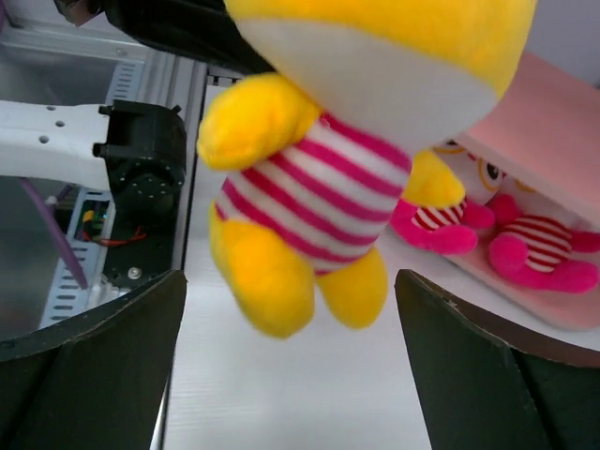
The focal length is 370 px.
<question>At what distance from the camera does point (354, 228) appear? Reply in plain English.</question>
<answer>Point (354, 228) sits about 14.2 centimeters away.</answer>
<question>Would point (69, 332) be farther from the viewpoint than point (215, 428)? Yes or no?</question>
<answer>No</answer>
<question>What depth does the camera see point (111, 322) at? Reply in plain English.</question>
<answer>It's 9.1 centimeters away.</answer>
<question>Along the viewing direction, how far away is point (380, 348)? Reply in plain English.</question>
<answer>42.2 centimeters from the camera.</answer>
<question>Could you work out the distance between point (569, 292) and point (111, 322)? Reply in plain English.</question>
<answer>Roughly 47.4 centimeters.</answer>
<question>What's the distance between point (69, 332) and point (528, 81)? Reply in plain English.</question>
<answer>Roughly 46.1 centimeters in a straight line.</answer>
